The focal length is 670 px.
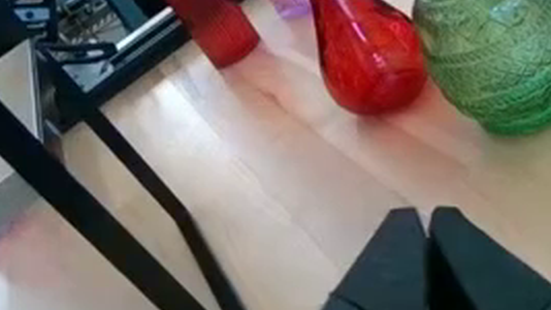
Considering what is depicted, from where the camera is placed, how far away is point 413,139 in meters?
0.38

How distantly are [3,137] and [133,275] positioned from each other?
0.07 metres

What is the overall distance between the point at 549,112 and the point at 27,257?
0.41 m

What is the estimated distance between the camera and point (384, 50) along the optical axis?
0.39 metres

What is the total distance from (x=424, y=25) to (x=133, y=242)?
16.7 cm

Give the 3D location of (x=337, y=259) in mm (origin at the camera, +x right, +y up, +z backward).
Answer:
(33, -53, -341)

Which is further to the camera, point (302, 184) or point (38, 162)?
point (302, 184)

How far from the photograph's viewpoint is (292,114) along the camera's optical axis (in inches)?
18.82

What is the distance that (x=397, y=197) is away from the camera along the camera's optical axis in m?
0.35

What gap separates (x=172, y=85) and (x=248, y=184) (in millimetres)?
240

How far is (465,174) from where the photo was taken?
0.33 metres

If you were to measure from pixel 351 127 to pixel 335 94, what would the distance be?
0.02 metres

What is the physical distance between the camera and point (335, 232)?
1.172 ft

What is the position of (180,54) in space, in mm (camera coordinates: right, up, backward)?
(-95, 104, -705)

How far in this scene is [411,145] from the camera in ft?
1.23

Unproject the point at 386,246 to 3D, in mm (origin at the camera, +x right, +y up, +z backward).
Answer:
(15, -12, -88)

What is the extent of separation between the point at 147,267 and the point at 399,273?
18.5 cm

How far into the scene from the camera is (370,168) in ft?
1.25

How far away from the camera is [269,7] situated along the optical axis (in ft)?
2.19
